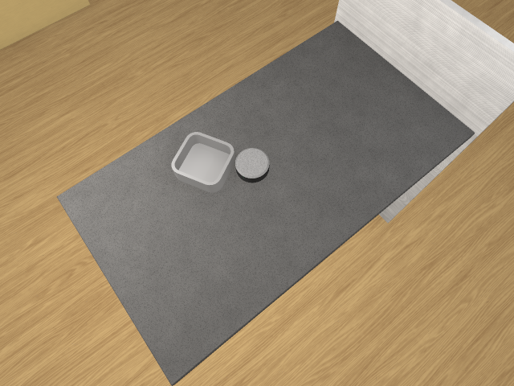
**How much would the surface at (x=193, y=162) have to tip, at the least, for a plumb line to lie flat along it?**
90°

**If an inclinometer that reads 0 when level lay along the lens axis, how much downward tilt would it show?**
67°

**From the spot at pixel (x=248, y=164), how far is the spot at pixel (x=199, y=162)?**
13 centimetres

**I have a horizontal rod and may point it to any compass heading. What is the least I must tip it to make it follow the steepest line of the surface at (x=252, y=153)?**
0°

